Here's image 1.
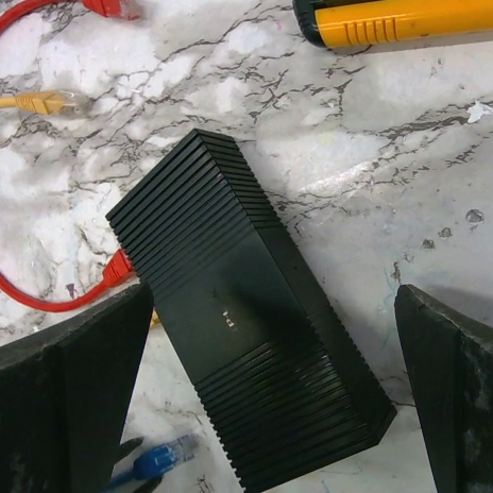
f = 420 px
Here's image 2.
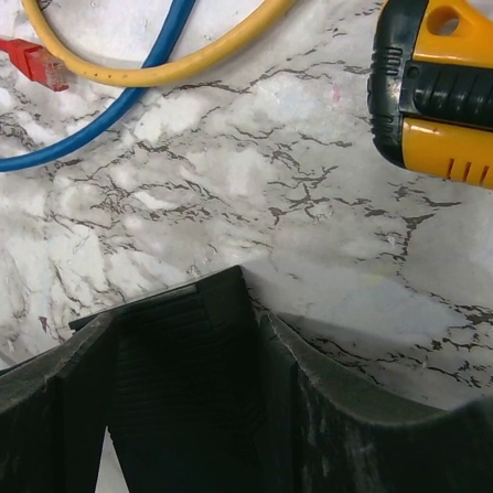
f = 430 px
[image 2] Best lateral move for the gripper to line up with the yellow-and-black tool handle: right.
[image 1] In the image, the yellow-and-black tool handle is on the right.
